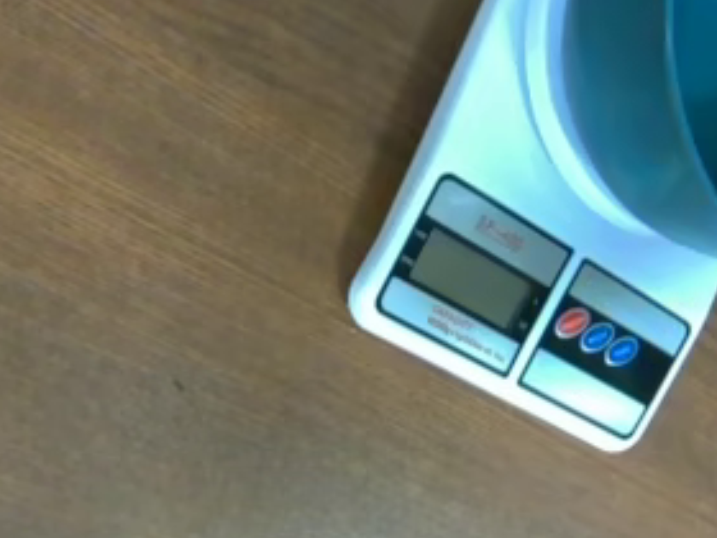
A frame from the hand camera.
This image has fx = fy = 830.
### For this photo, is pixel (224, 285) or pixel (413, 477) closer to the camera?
Pretty sure it's pixel (224, 285).

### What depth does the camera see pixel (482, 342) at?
I'd estimate 33.2 cm.

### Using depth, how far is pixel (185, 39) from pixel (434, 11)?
Straight line: 10.0 cm.

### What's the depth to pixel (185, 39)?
28.2 cm, roughly.

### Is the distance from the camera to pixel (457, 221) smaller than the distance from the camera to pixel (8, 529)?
No

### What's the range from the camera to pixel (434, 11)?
It's about 33.1 cm away.

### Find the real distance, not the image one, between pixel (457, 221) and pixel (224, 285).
roughly 8.9 cm

